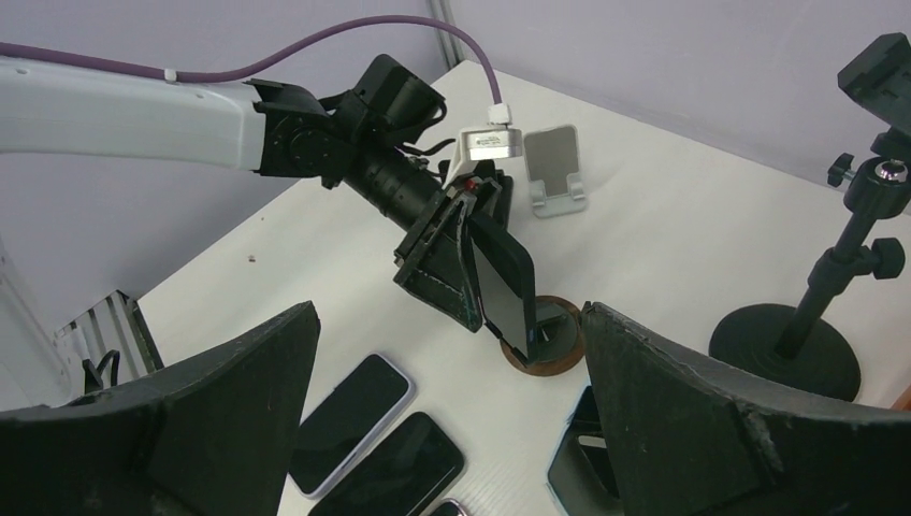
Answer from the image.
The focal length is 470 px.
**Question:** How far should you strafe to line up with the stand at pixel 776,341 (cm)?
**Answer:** right 29.3

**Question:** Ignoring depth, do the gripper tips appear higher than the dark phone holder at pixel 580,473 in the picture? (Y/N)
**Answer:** Y.

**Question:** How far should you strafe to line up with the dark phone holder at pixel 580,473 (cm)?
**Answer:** right 9.2

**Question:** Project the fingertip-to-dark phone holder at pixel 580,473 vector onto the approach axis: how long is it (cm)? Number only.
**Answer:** 0.8

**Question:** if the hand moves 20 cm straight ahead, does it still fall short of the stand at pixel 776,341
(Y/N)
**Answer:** N.

